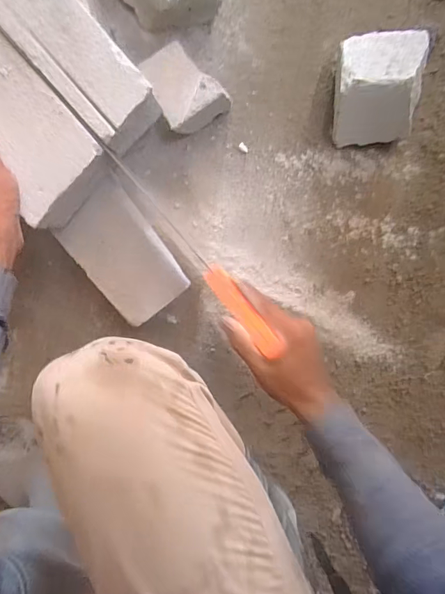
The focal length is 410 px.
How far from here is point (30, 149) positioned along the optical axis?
436 mm

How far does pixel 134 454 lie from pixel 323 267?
42.4 centimetres

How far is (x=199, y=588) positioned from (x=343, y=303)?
43.7cm

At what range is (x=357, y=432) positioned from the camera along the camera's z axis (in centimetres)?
41.7

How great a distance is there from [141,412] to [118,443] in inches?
1.11

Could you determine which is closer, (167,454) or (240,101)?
(167,454)

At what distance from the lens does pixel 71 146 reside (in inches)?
16.98

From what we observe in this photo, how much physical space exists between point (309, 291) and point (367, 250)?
0.359ft

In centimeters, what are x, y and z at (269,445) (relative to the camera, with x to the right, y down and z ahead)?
(7.6, 23.9, 65.7)

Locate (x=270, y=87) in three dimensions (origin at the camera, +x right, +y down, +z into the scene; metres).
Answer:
(0.072, -0.311, 0.603)

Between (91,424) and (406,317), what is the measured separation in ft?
1.671

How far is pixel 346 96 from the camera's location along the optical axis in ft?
1.729

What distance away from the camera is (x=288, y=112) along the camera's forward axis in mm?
608

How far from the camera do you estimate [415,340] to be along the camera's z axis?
636mm

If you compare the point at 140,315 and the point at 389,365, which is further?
the point at 389,365

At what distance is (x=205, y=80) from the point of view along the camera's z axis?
0.523 metres

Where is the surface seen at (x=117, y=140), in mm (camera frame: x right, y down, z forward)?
(-123, -184, 478)

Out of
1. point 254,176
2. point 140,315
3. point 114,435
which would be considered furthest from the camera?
point 254,176

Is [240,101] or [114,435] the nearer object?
[114,435]

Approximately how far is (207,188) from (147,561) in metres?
0.477

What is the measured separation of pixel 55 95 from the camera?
1.401 feet

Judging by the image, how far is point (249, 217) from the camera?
618mm

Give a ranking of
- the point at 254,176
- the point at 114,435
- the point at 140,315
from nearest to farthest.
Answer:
the point at 114,435, the point at 140,315, the point at 254,176
